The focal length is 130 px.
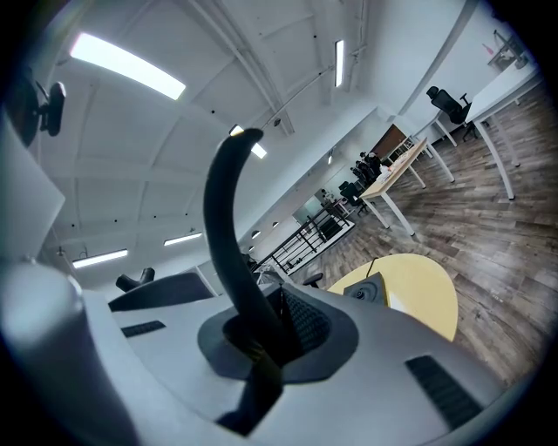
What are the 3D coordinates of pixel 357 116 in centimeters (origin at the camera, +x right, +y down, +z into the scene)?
(253.2, -339.6, 324.6)

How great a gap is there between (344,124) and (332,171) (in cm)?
208.3

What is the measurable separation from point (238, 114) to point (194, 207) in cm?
328.1

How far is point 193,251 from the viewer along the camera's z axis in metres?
4.720

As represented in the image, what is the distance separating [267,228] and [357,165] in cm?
489.2

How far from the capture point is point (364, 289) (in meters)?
0.416

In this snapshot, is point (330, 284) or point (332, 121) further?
point (332, 121)

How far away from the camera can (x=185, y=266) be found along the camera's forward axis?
4.037 meters

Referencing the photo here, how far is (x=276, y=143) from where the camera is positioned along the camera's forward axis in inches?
160.04

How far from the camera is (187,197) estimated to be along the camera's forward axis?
3573 millimetres

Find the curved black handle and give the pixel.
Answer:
[226, 218]

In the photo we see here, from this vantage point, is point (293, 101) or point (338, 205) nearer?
point (293, 101)

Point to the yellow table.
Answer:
(426, 293)

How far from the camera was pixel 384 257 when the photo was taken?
0.523 meters

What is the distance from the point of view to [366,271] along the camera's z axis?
1.833 ft

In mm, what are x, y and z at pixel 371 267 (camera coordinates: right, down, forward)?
(453, 233, 546)

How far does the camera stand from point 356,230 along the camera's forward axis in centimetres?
334.4

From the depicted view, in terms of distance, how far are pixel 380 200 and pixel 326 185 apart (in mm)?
2439

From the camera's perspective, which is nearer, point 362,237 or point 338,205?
point 362,237
